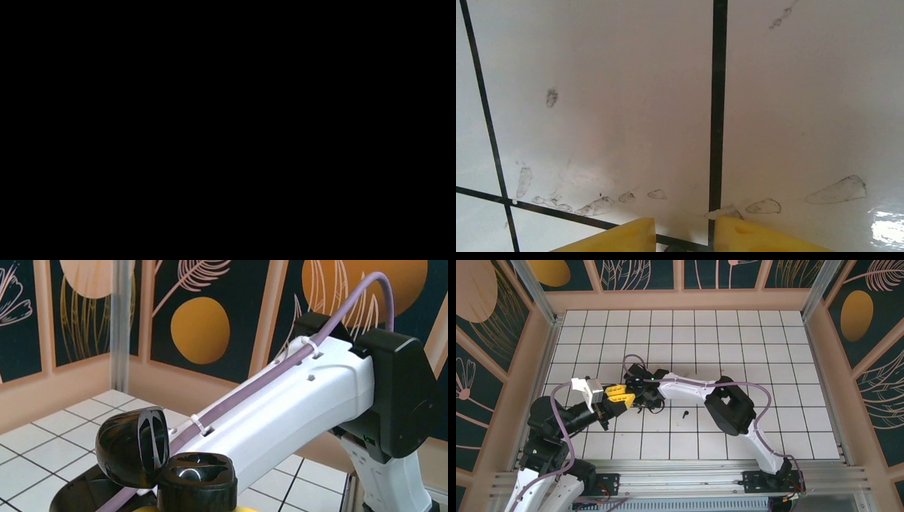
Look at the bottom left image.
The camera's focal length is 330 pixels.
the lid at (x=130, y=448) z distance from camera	8.0 cm
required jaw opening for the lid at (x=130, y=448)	1.9 cm
